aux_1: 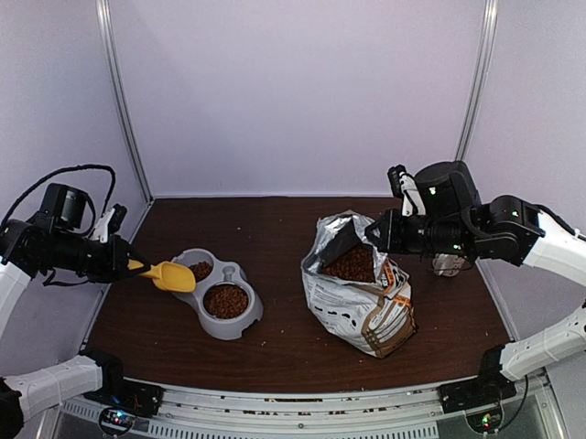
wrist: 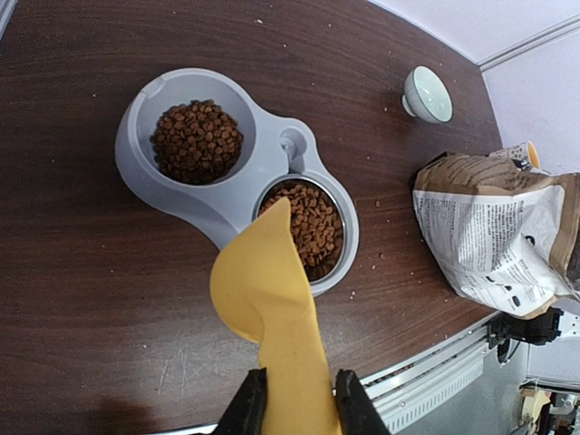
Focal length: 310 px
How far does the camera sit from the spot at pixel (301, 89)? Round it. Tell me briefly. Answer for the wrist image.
The spot at pixel (301, 89) sits 16 in from the camera.
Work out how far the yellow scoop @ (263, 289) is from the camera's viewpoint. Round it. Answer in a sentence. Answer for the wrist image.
The yellow scoop @ (263, 289) lies at roughly 5 in from the camera.
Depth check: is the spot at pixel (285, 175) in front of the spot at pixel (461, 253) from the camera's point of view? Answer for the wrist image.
Yep.
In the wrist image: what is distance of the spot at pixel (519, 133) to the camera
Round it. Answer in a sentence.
The scene depth at the spot at pixel (519, 133) is 28 in.
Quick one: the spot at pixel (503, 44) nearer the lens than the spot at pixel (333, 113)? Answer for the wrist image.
Nope.
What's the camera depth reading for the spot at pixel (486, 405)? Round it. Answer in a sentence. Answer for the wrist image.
The spot at pixel (486, 405) appears at a camera distance of 22 in.
